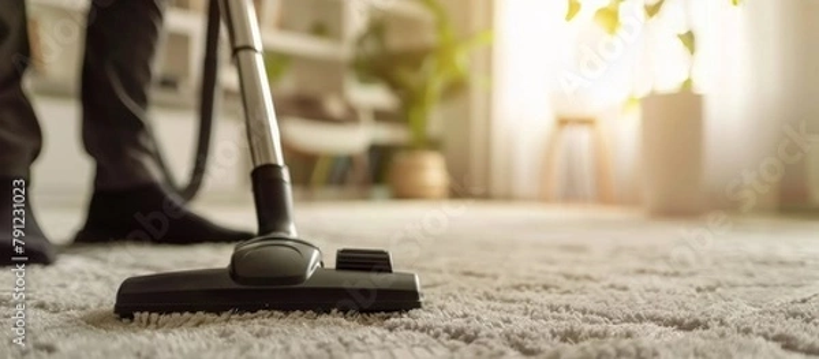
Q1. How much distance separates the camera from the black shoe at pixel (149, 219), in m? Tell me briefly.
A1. Its depth is about 1.51 m.

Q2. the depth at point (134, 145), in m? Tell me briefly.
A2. Estimated at 1.51 m.

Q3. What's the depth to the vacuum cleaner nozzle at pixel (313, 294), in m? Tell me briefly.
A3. Depth: 1.17 m.

